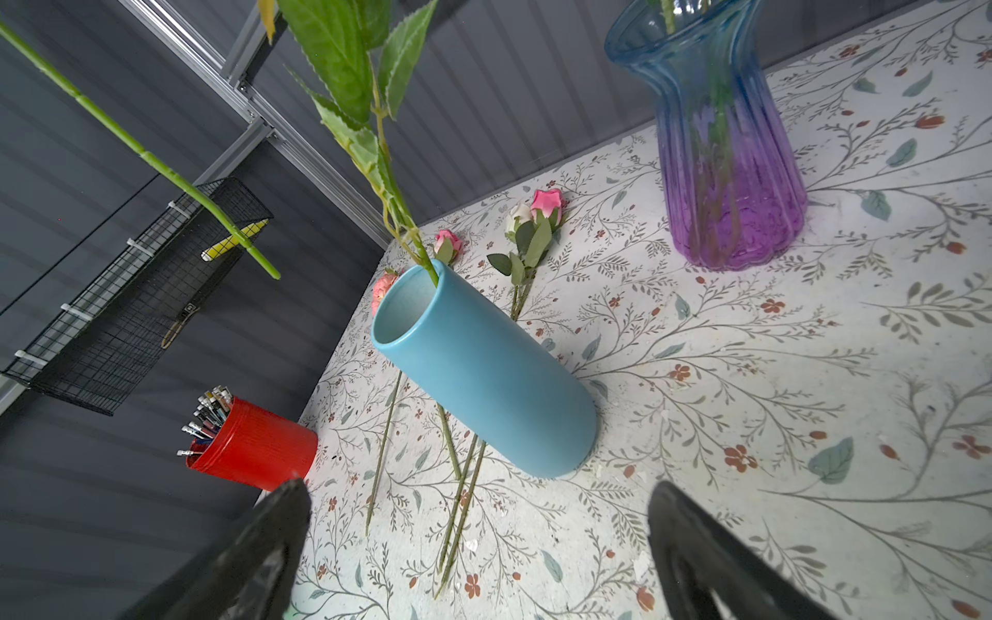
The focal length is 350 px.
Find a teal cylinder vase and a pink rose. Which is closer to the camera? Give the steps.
Teal cylinder vase: at (449, 339), depth ≈ 21.9 cm
Pink rose: at (545, 203), depth ≈ 52.0 cm
Compare the depths: 21.9 < 52.0
Answer: teal cylinder vase
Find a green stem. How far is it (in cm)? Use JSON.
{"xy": [390, 407], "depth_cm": 54.7}
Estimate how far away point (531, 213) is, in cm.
53.4
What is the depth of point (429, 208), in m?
0.89
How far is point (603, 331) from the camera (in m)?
0.39
